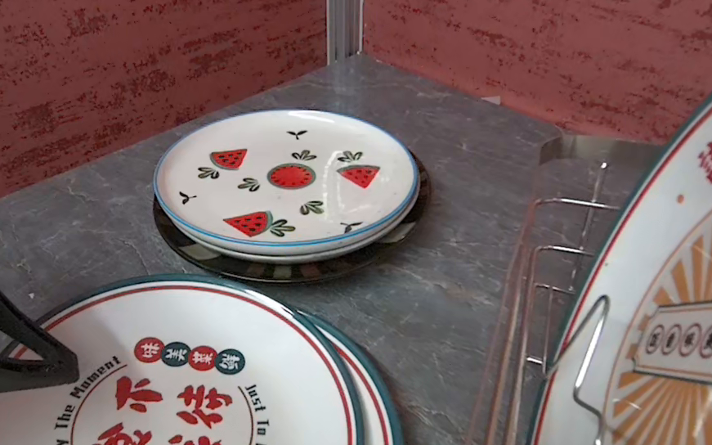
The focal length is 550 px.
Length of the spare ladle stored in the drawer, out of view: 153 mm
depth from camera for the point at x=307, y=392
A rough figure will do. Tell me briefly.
That's 292 mm.

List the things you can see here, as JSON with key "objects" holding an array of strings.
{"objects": ["stacked plates with fruit pattern", "plates with red Chinese characters", "upright plate with orange ray pattern", "metal wire rack", "grey marbled surface", "red mottled walls", "black gripper part"]}

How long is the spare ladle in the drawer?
The spare ladle is 153 mm long.

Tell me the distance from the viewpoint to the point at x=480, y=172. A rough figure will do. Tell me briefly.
About 523 mm.

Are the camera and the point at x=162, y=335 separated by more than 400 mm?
No

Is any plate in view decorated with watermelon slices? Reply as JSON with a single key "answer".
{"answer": "yes"}

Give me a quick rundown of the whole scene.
Several decorated plates are stacked on a grey marbled surface in a corner between red mottled walls. Another plate stands upright by a metal wire rack on the right. A black part, likely the gripper, pokes in from the left edge.

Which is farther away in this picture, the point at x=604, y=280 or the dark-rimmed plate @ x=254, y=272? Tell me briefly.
That's the dark-rimmed plate @ x=254, y=272.

